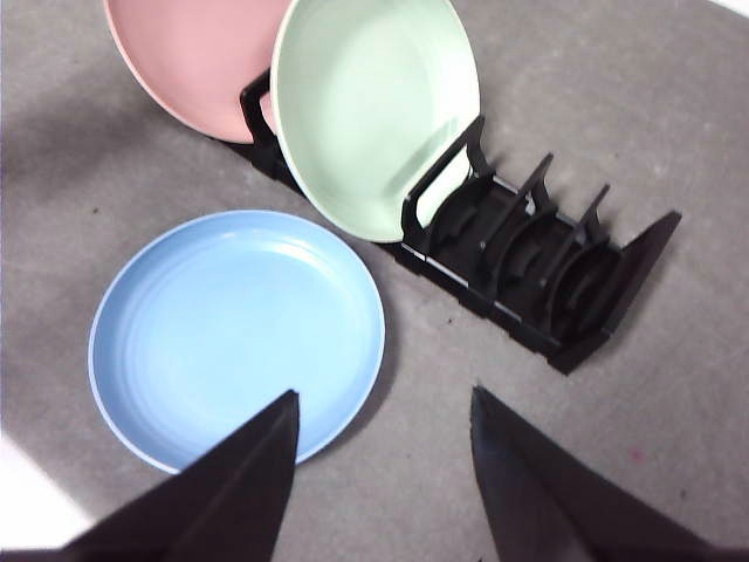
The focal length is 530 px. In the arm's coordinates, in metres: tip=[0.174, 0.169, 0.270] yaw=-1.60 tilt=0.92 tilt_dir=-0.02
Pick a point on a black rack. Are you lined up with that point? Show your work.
Black rack: pixel (547, 275)
Spot straight below the gripper: (383, 531)
Error right in the picture: about 0.105 m
Error up in the picture: about 0.143 m
Picture right, in the arm's axes = (cos(yaw), sin(yaw)) = (cos(-1.60), sin(-1.60)) = (-0.029, -1.000)
Picture up, in the arm's axes = (-sin(yaw), cos(yaw)) = (1.000, -0.029)
Move = error right * picture right + error up * picture up = 0.105 * (-0.029, -1.000) + 0.143 * (1.000, -0.029) = (0.140, -0.109) m
Goal = tip + move = (0.174, 0.169) + (0.140, -0.109) = (0.314, 0.060) m
Distance to move = sqrt(0.140^2 + (-0.109)^2) = 0.177 m
Lined up (within 0.02 m)? 0.177 >= 0.02, so no
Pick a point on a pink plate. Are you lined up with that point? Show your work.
Pink plate: pixel (193, 52)
Spot straight below the gripper: (383, 531)
Error right in the picture: about -0.157 m
Error up in the picture: about 0.341 m
Picture right, in the arm's axes = (cos(yaw), sin(yaw)) = (cos(-1.60), sin(-1.60)) = (-0.029, -1.000)
Picture up, in the arm's axes = (-sin(yaw), cos(yaw)) = (1.000, -0.029)
Move = error right * picture right + error up * picture up = -0.157 * (-0.029, -1.000) + 0.341 * (1.000, -0.029) = (0.346, 0.147) m
Goal = tip + move = (0.174, 0.169) + (0.346, 0.147) = (0.520, 0.316) m
Distance to move = sqrt(0.346^2 + 0.147^2) = 0.376 m
Lined up (within 0.02 m)? 0.376 >= 0.02, so no
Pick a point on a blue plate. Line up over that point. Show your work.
Blue plate: pixel (242, 307)
Spot straight below the gripper: (383, 531)
Error right in the picture: about -0.107 m
Error up in the picture: about 0.149 m
Picture right, in the arm's axes = (cos(yaw), sin(yaw)) = (cos(-1.60), sin(-1.60)) = (-0.029, -1.000)
Picture up, in the arm's axes = (-sin(yaw), cos(yaw)) = (1.000, -0.029)
Move = error right * picture right + error up * picture up = -0.107 * (-0.029, -1.000) + 0.149 * (1.000, -0.029) = (0.152, 0.103) m
Goal = tip + move = (0.174, 0.169) + (0.152, 0.103) = (0.326, 0.272) m
Distance to move = sqrt(0.152^2 + 0.103^2) = 0.184 m
Lined up already (within 0.02 m)? 0.184 >= 0.02, so no
